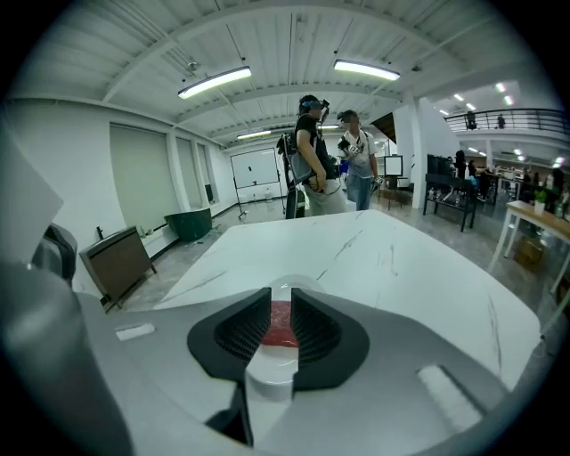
**For this image, is the surface at (263, 156) less than 160 cm away from the camera? (yes/no)**
No

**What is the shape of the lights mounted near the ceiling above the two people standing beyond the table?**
Long and narrow

**Which object has the greater depth, the spot at (280, 325) or the surface at (271, 111)?**
The surface at (271, 111)

**What's the depth of the surface at (248, 108) in this frame?**
Around 288 cm

**Please report the distance between the lens and the surface at (354, 116).**
Around 116 cm

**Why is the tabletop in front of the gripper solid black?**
It is white with dark veins.

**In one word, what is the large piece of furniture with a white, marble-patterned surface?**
Table

